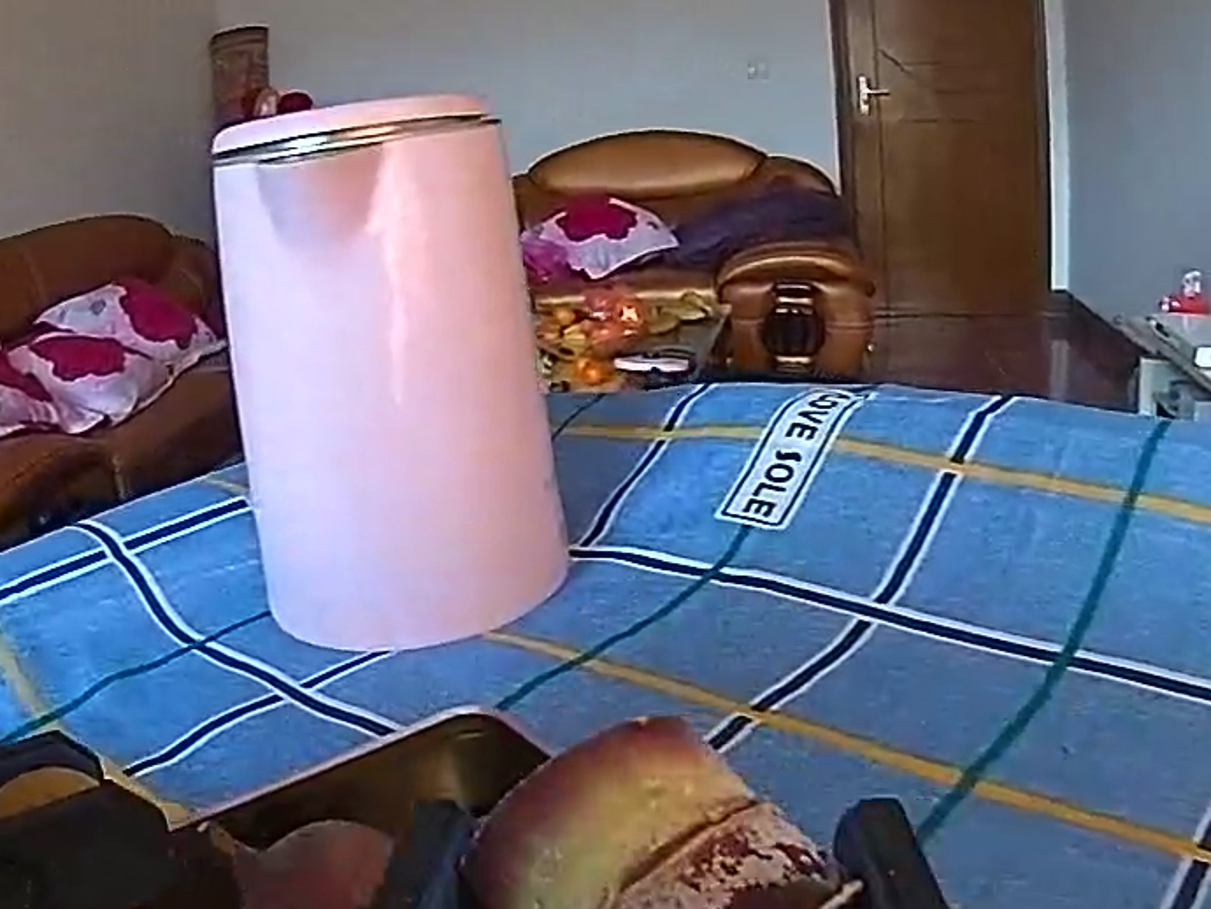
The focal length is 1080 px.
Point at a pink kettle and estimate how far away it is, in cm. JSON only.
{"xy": [367, 223], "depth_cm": 37.0}
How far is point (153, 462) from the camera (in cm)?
219.3
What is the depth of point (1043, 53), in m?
3.862
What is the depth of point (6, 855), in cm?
12.5
